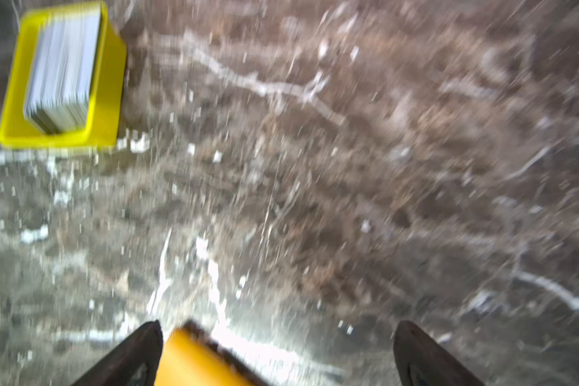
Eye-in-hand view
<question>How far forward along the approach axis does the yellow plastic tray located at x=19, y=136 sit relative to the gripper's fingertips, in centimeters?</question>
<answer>16.9 cm</answer>
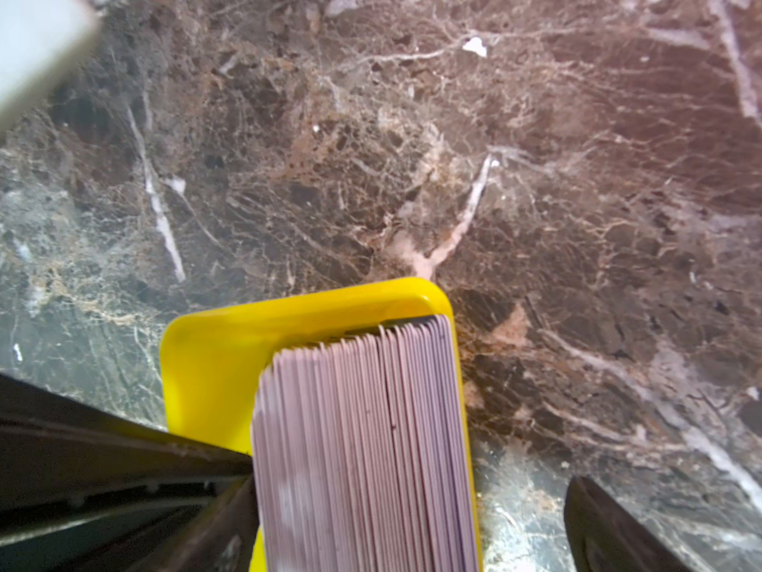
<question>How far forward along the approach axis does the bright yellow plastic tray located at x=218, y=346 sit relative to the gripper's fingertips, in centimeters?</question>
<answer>3.4 cm</answer>
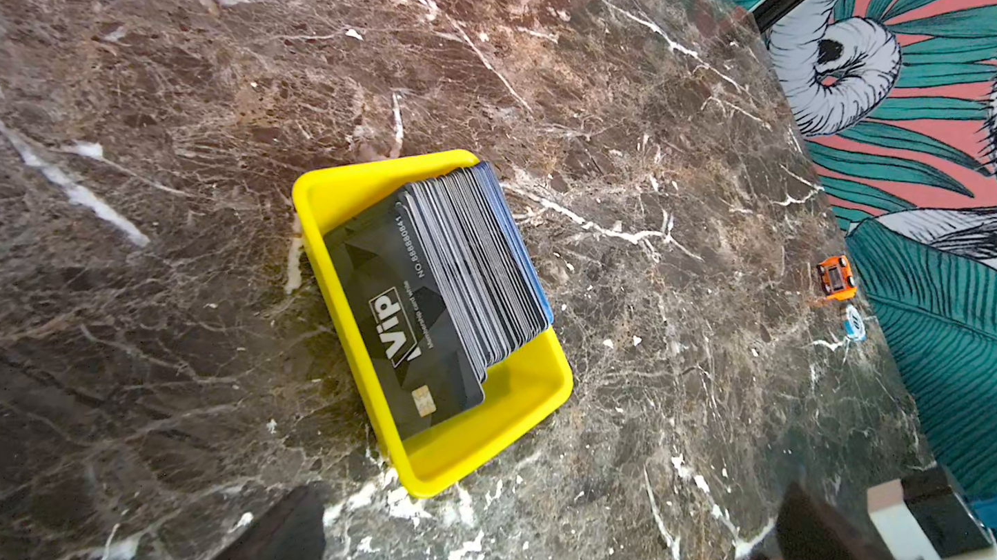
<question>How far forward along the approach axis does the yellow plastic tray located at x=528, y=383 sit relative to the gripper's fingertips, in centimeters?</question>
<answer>12.6 cm</answer>
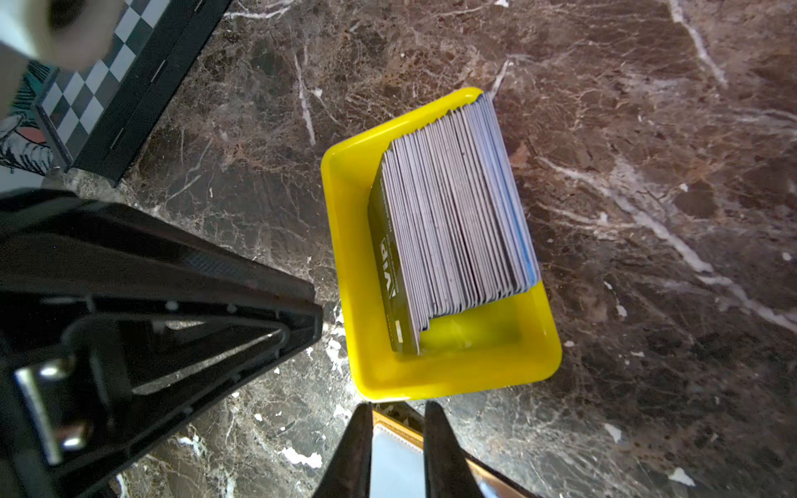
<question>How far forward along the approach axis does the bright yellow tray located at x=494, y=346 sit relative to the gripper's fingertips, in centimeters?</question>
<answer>5.4 cm</answer>
